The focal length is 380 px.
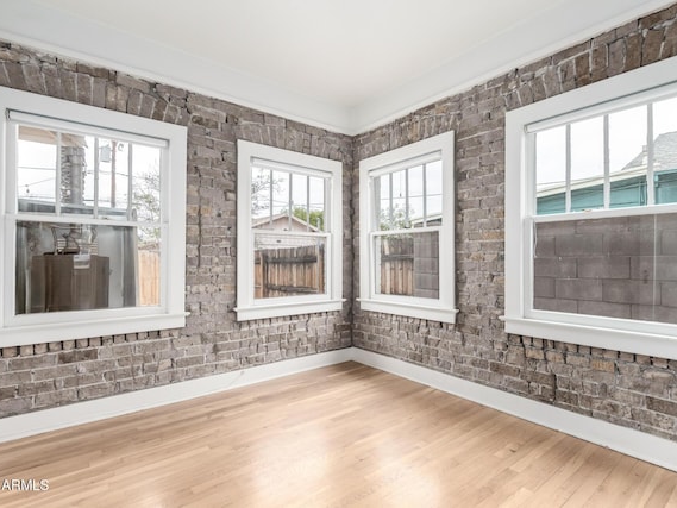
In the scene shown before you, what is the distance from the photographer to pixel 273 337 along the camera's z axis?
3.84 m

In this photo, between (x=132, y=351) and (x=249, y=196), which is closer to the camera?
(x=132, y=351)

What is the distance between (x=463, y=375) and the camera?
10.8 feet

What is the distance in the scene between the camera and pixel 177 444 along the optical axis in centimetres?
252

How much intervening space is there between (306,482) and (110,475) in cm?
112

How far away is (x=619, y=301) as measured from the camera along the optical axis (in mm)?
2467

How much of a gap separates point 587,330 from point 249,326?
279 cm

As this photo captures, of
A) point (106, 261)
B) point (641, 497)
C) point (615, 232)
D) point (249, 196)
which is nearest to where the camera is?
point (641, 497)

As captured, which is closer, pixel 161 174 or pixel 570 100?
pixel 570 100

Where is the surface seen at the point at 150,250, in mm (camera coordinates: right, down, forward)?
(-1574, -30, 3200)

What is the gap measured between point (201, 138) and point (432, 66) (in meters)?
2.19

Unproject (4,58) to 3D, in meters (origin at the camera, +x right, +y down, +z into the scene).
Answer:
(-2.25, -1.31, 2.59)

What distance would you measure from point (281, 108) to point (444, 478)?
3458 mm

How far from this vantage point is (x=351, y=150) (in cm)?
448

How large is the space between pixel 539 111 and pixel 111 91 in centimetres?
325

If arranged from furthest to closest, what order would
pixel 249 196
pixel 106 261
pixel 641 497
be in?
pixel 249 196, pixel 106 261, pixel 641 497

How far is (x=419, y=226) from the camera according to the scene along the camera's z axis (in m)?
3.77

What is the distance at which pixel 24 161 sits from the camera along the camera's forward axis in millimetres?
2710

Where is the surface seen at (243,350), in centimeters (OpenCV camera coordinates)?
(-91, 92, 364)

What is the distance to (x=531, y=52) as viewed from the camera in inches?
110

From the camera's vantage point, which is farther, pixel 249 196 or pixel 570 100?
pixel 249 196

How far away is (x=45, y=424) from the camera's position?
8.86ft

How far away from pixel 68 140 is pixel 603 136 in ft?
12.6
